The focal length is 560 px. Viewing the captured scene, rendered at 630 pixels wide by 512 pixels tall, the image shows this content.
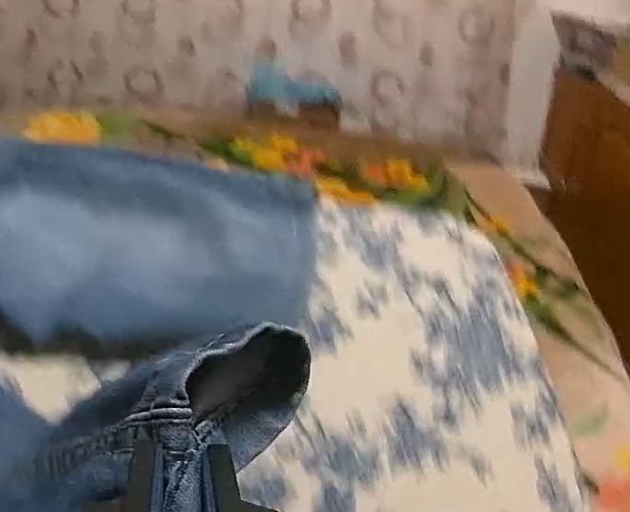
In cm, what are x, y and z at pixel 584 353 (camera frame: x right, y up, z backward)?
(42.7, -13.6, -79.7)

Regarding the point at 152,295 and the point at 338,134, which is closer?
the point at 152,295

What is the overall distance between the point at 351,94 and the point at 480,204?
1003mm

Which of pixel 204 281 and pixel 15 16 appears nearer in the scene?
pixel 204 281

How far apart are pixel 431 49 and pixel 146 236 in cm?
189.4

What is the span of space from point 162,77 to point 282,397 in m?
2.095

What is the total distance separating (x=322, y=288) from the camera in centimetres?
35.2

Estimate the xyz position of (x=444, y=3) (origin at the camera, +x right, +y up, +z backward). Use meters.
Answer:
(0.519, 0.924, -1.907)

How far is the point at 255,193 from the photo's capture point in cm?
40.4

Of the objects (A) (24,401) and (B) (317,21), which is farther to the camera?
(B) (317,21)

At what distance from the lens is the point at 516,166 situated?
7.259 feet

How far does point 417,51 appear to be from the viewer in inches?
78.66

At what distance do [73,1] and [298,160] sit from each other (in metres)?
1.271

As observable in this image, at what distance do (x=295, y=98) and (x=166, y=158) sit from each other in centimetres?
157.9

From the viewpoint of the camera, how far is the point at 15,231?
0.321 metres

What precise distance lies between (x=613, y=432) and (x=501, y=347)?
475 millimetres

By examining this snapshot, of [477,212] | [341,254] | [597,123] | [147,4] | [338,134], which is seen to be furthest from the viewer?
[147,4]

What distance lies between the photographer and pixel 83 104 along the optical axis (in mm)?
2068

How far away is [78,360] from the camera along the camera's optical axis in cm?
25.2

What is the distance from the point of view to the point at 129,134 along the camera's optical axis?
4.365ft

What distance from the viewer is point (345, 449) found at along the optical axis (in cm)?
24.2

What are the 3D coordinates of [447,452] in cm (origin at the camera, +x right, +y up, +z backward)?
(6.5, -8.8, -24.8)

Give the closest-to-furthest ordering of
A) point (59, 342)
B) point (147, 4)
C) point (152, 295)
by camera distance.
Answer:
1. point (59, 342)
2. point (152, 295)
3. point (147, 4)
